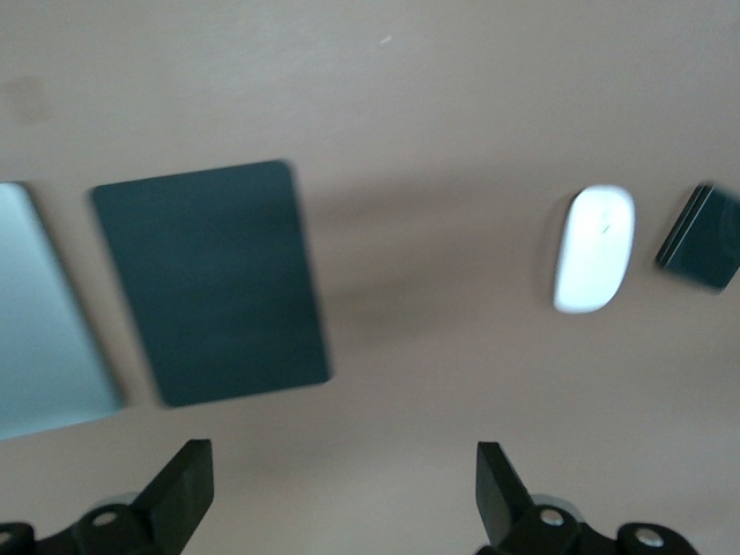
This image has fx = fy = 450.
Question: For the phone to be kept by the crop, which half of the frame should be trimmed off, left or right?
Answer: Left.

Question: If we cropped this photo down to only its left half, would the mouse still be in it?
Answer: No.

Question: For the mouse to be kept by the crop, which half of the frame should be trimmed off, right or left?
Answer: Left.

